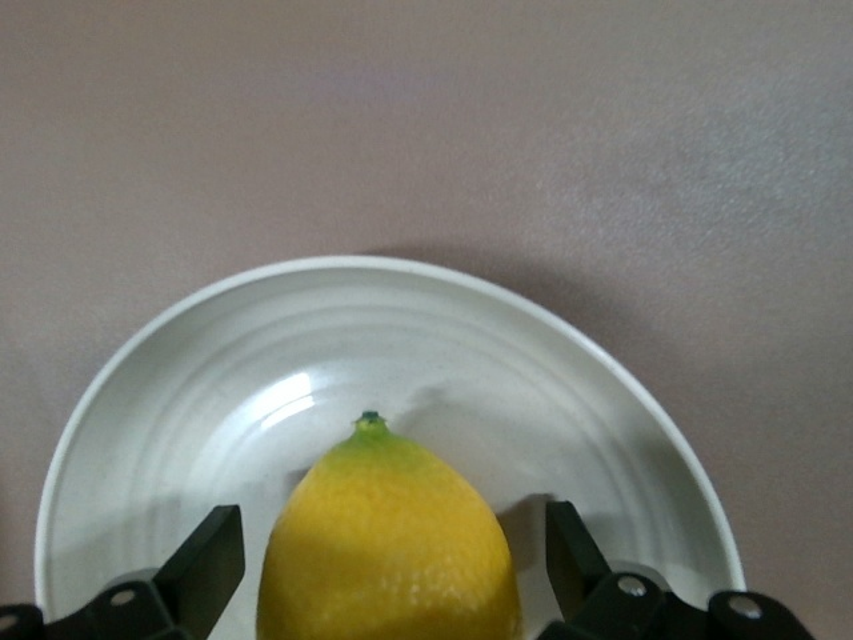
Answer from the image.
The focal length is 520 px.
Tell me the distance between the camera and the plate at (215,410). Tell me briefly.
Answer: It's 158 mm away.
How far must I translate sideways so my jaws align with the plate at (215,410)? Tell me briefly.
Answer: Something like 55 mm left.
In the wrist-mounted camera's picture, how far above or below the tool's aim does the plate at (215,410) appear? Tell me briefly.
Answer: 33 mm up in the tool frame.
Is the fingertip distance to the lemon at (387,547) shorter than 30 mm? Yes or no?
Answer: No
